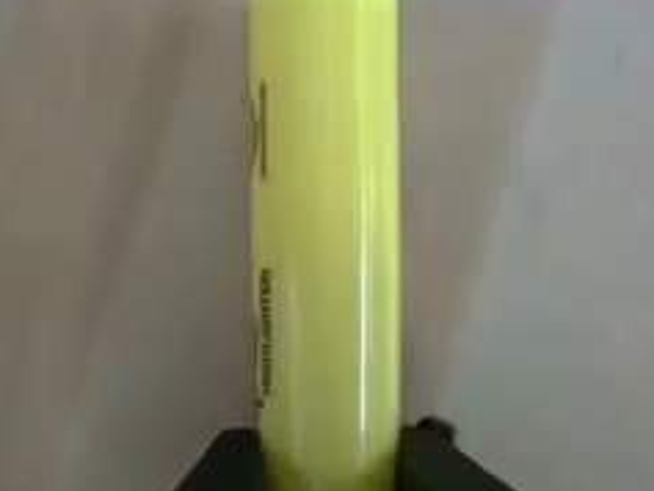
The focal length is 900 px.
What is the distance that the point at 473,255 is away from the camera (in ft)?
0.362

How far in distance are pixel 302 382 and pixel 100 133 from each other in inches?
1.67

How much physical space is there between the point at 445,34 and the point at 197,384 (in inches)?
2.10

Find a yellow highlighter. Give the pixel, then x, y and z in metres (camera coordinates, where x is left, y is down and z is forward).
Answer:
(318, 274), at (0.001, 0.003, 0.101)

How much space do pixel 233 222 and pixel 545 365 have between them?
4.1 cm

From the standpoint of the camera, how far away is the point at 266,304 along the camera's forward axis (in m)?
0.103

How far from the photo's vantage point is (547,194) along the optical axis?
0.112 m

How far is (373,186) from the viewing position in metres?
0.104

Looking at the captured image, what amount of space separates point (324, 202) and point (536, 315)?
0.029 meters

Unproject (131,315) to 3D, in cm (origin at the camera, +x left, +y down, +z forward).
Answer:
(2.4, 0.9, 11.0)

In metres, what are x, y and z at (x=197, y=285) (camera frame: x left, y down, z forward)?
(0.016, 0.005, 0.111)

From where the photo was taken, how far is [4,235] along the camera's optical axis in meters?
0.114

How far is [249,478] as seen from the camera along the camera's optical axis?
9.1 cm

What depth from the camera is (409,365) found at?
0.353 ft

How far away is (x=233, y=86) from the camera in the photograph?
0.116 metres
